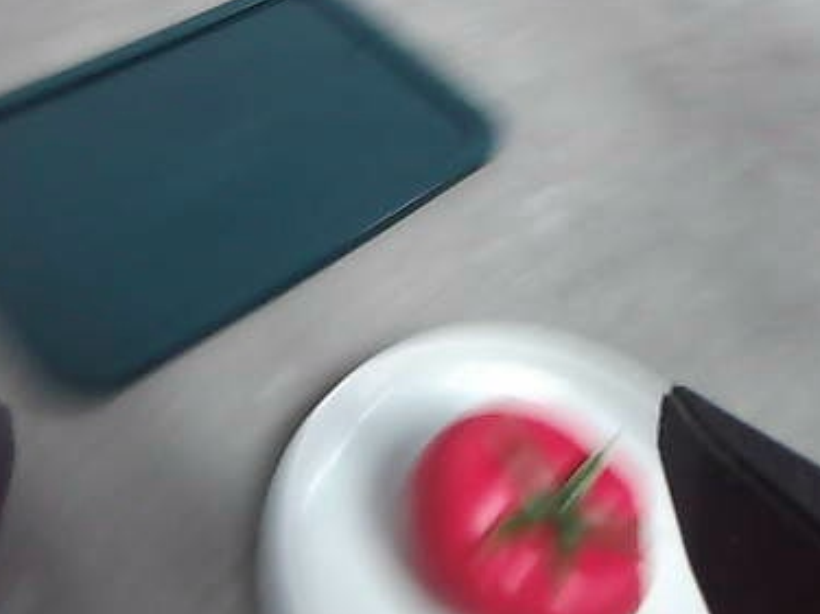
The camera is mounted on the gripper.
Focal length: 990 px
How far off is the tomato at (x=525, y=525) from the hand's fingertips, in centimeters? 22.2
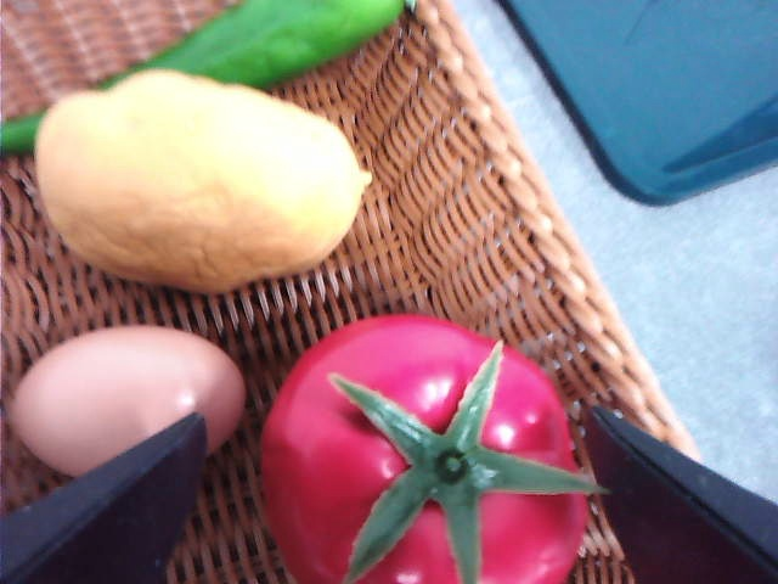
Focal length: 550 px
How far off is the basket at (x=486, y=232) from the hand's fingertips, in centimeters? 8.2
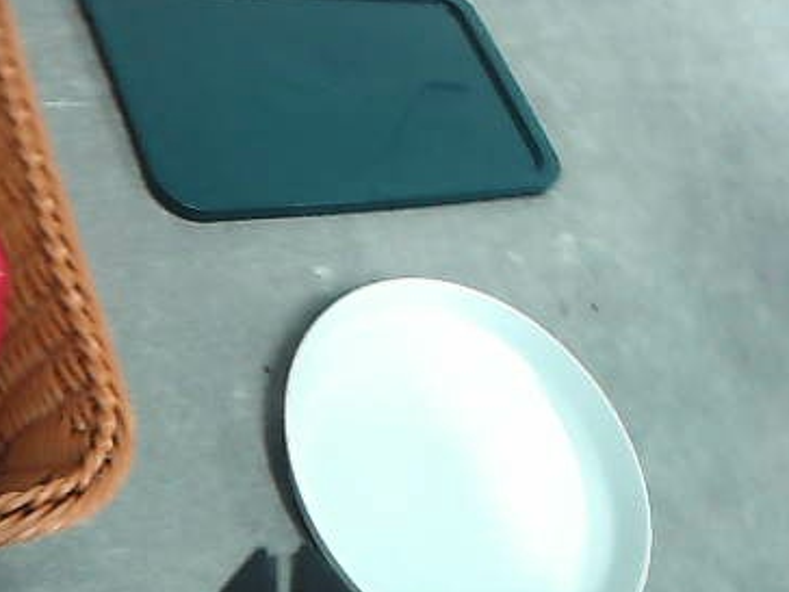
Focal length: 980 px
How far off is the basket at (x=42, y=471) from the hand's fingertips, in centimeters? 22.7
